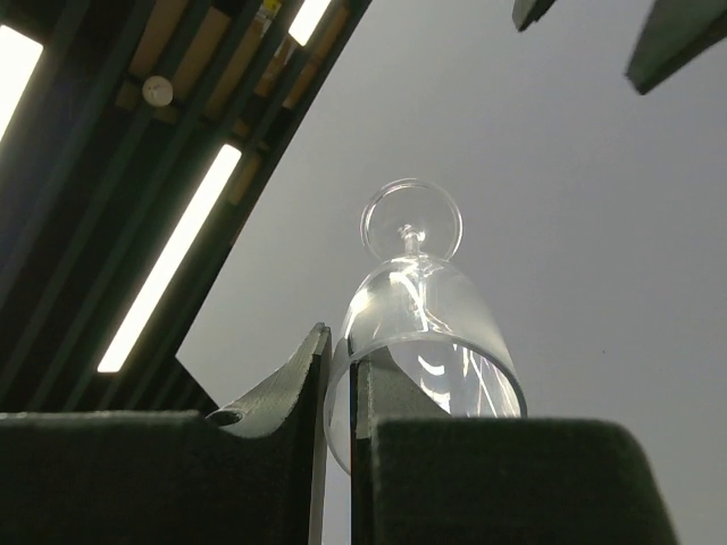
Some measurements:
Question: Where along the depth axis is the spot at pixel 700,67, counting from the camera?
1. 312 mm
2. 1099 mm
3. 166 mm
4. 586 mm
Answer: 4

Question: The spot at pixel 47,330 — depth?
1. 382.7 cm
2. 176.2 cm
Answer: 2

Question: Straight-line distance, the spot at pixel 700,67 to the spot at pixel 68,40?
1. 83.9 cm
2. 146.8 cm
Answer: 2

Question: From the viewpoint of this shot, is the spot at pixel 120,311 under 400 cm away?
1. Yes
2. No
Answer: 1

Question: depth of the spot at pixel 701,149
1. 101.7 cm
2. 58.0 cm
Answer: 2

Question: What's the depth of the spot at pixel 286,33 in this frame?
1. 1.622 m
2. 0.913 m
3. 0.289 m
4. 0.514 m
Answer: 1

